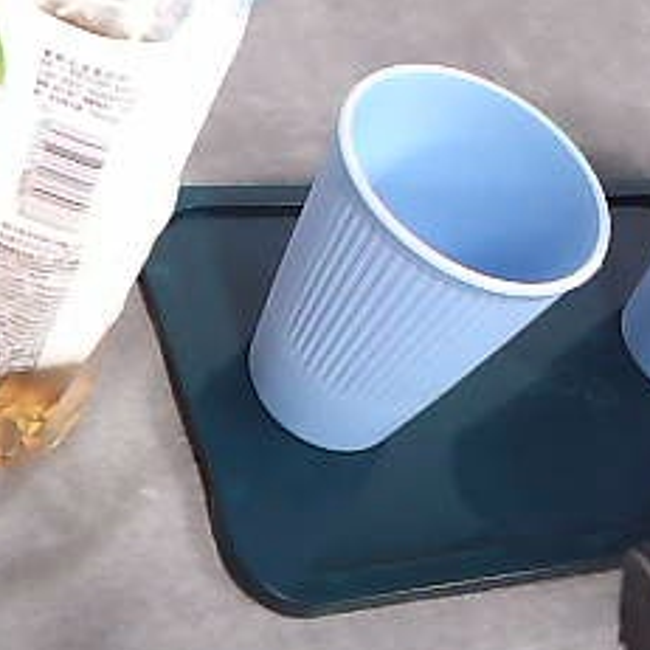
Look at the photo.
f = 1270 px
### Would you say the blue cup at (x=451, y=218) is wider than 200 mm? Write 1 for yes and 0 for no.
0

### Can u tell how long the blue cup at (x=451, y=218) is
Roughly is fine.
around 118 mm

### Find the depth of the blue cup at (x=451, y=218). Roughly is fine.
around 406 mm

